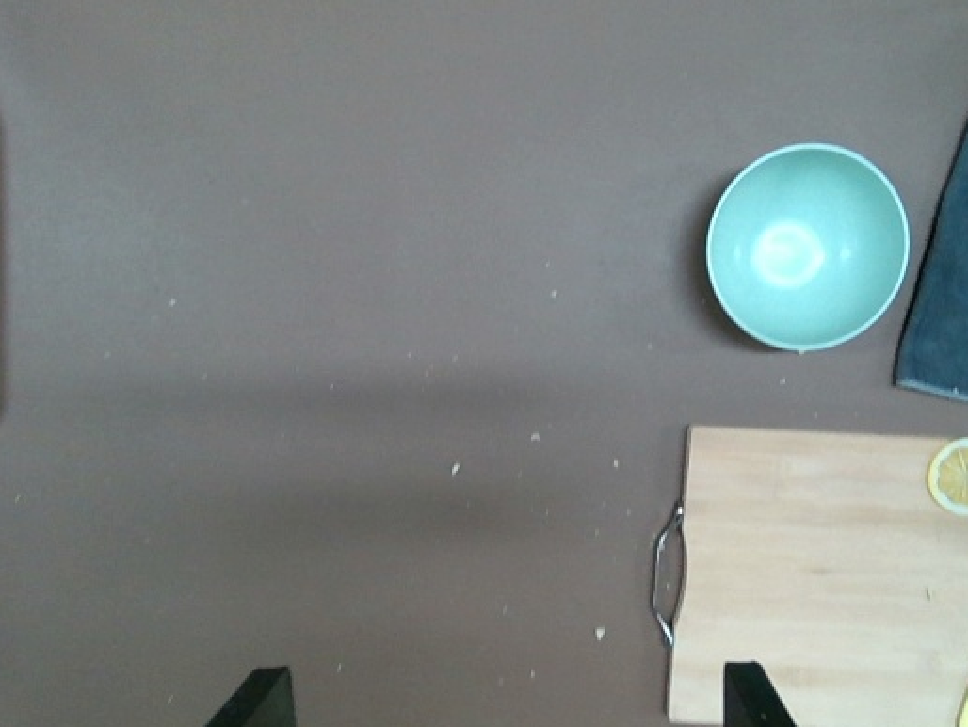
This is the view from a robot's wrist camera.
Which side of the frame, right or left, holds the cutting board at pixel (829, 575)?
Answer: right
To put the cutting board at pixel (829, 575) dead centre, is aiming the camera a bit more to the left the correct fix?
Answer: no
